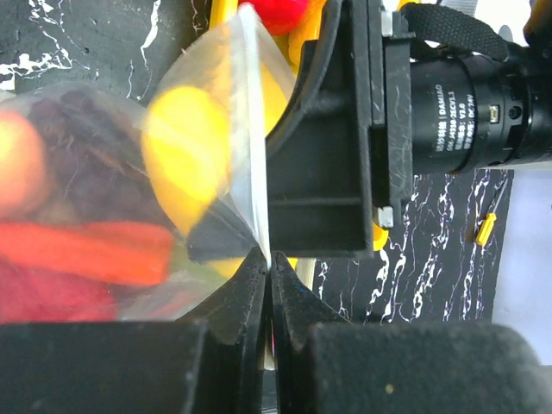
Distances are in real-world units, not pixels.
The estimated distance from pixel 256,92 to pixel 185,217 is 6.4 cm.
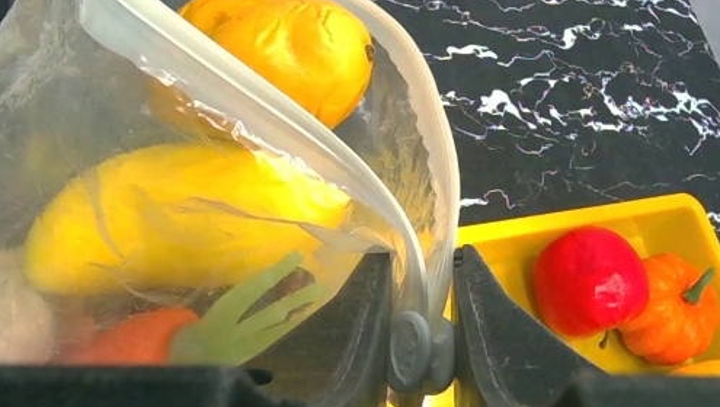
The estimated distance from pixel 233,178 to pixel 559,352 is 10.9 cm.
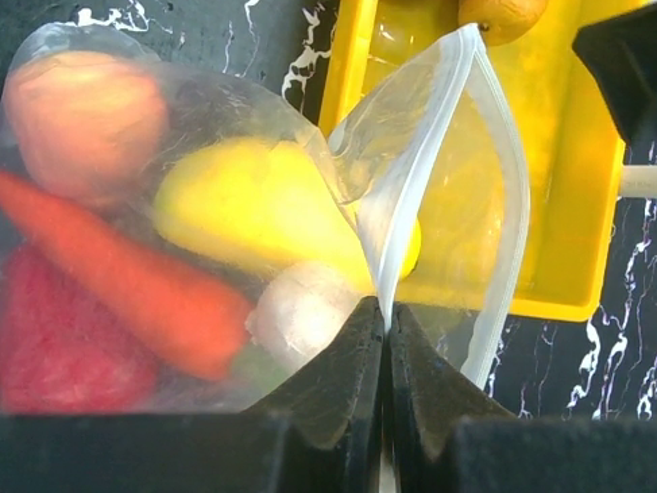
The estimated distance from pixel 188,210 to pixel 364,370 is 16.9 cm.
